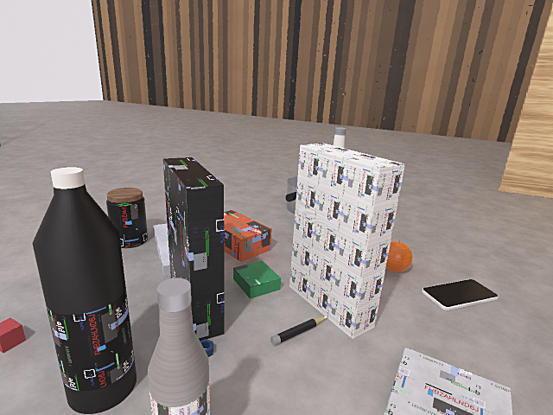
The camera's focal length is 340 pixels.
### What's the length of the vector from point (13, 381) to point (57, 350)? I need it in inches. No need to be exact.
Roughly 6 inches in a straight line.

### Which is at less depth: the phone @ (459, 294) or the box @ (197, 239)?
The box, I think.

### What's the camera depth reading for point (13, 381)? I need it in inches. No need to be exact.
Roughly 19 inches from the viewpoint.

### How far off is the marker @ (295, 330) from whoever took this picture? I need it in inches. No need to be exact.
Looks like 23 inches.

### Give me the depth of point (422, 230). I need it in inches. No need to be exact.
It's roughly 42 inches from the lens.

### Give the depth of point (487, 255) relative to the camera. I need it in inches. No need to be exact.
Maybe 36 inches.

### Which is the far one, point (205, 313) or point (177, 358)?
I think point (205, 313).

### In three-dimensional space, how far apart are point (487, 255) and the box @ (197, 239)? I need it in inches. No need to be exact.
That's roughly 32 inches.

